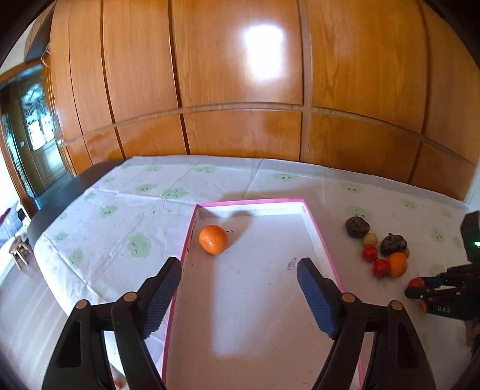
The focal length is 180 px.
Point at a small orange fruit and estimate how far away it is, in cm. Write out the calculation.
Position in the image: (212, 237)
Endpoints: (202, 228), (224, 250)
Size in pixels = sqrt((224 - 202)**2 + (250 - 228)**2) = 31 px
True size ~ 4.2 cm
Distance = focal length * true size / size in pixels = 180 * 4.2 / 31 = 24.4 cm
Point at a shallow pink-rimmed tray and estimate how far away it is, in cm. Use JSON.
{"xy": [242, 327], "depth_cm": 17.4}
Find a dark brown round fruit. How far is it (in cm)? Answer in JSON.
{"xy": [357, 226], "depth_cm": 26.3}
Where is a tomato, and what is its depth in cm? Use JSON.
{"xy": [380, 265], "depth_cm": 19.6}
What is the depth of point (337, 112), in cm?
38.7
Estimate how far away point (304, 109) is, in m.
0.42
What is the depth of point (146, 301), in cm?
6.8
